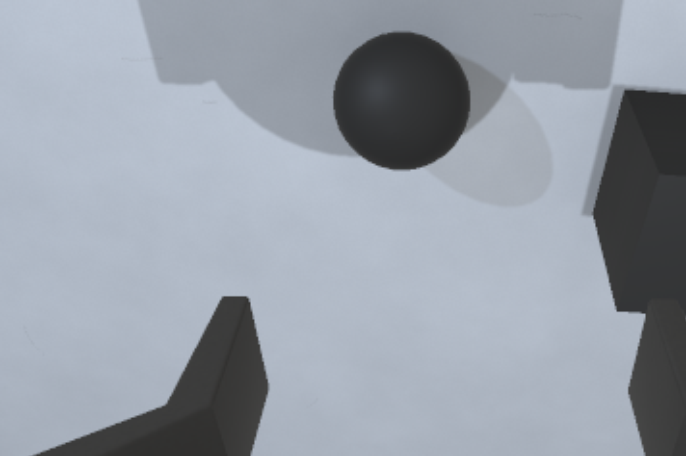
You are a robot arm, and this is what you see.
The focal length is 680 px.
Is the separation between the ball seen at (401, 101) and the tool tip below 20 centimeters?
yes
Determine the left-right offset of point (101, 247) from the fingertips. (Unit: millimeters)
left: 133 millimeters
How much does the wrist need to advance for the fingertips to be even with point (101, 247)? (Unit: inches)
approximately 4.8 inches
